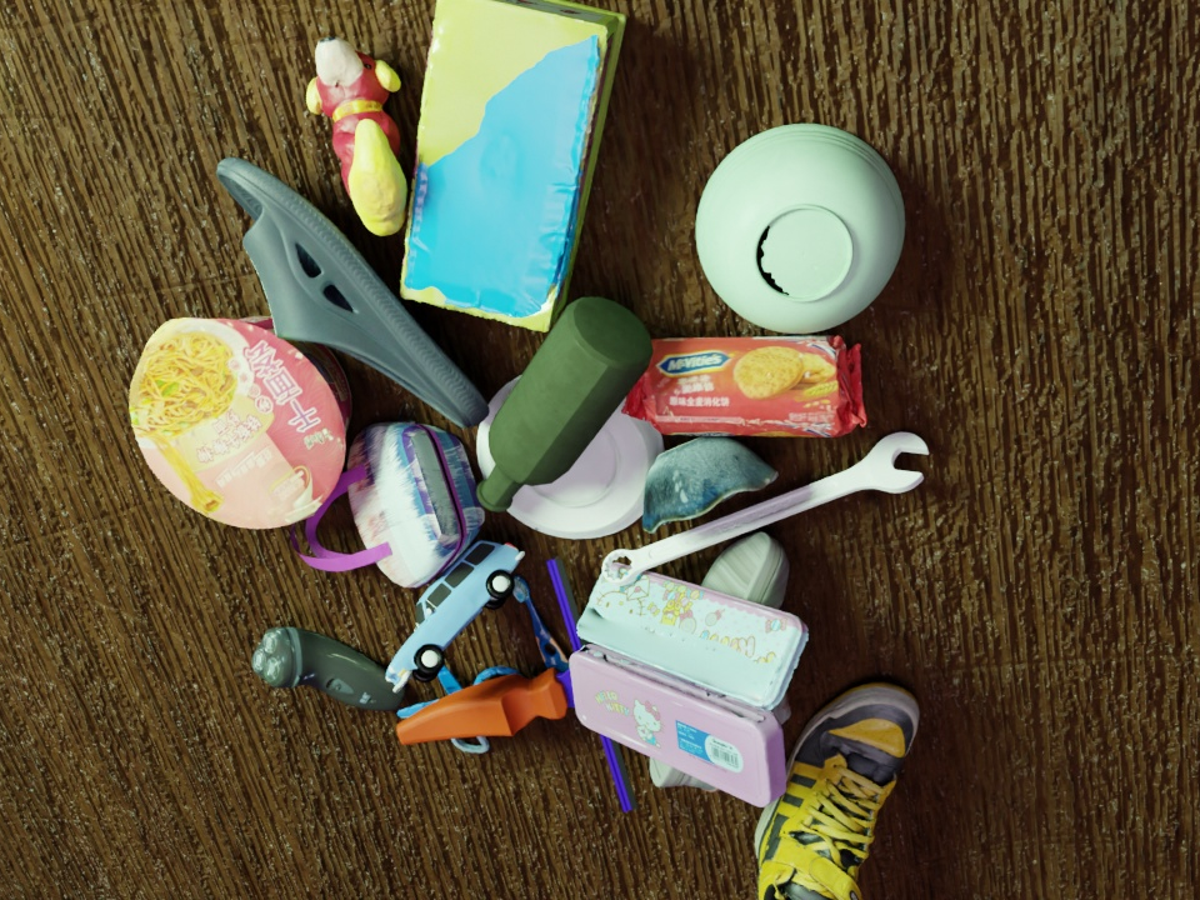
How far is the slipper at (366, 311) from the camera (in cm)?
85.8
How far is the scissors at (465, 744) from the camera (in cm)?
105.4
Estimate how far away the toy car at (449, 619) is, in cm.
94.5
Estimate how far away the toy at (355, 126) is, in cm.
81.6
